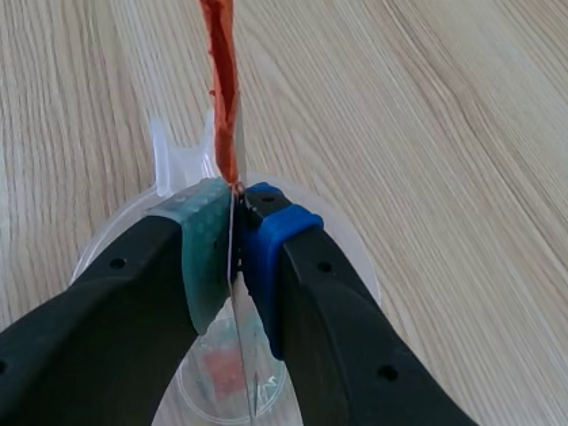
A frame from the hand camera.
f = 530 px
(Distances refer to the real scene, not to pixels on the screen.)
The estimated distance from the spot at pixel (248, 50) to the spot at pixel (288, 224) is 25.0 cm.
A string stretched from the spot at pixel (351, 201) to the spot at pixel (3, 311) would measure 17.9 cm.
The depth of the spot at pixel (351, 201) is 28.6 cm.
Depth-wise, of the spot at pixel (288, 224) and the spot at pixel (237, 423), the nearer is the spot at pixel (288, 224).
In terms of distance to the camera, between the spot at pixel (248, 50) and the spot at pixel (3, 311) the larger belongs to the spot at pixel (248, 50).
